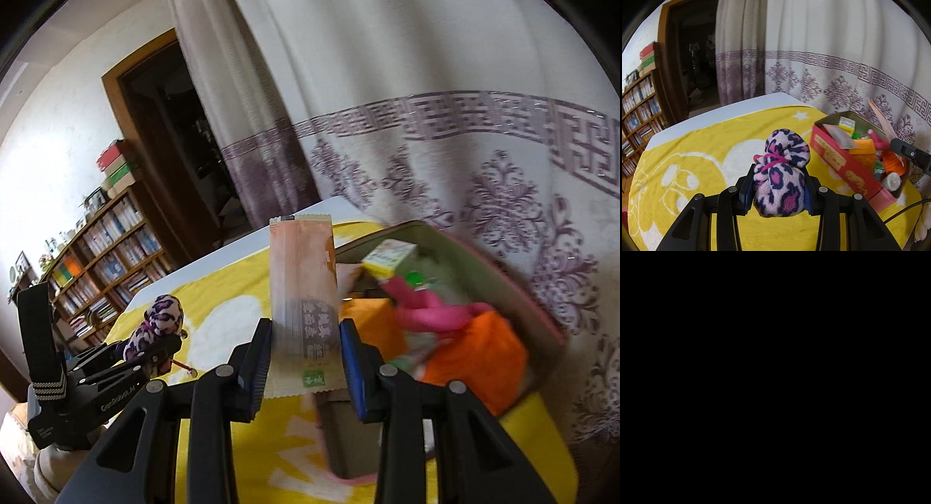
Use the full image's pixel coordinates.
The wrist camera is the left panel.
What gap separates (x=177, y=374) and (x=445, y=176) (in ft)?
1.424

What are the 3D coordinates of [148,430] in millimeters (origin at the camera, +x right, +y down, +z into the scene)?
(-44, 47, 44)

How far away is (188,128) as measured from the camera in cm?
295.4

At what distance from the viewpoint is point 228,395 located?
6.9cm

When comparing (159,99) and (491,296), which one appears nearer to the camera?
(491,296)

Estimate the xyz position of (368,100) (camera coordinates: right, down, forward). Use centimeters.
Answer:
(10.2, -25.7, 29.9)

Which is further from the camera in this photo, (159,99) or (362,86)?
(159,99)

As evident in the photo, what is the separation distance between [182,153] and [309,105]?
9.033 ft

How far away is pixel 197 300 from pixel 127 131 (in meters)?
1.604

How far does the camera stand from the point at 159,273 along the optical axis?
5.119ft

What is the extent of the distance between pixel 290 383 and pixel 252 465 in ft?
0.451

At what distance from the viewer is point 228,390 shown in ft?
0.231

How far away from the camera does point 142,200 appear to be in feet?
4.272

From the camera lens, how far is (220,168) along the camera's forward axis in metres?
3.538

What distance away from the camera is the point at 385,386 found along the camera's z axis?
7.0 cm

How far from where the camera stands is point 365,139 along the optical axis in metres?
0.348

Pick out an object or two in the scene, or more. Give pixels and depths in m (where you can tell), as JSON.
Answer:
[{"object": "red box", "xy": [535, 310]}, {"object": "orange snack sachet", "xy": [305, 302], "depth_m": 0.119}]

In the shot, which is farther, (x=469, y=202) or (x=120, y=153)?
(x=120, y=153)
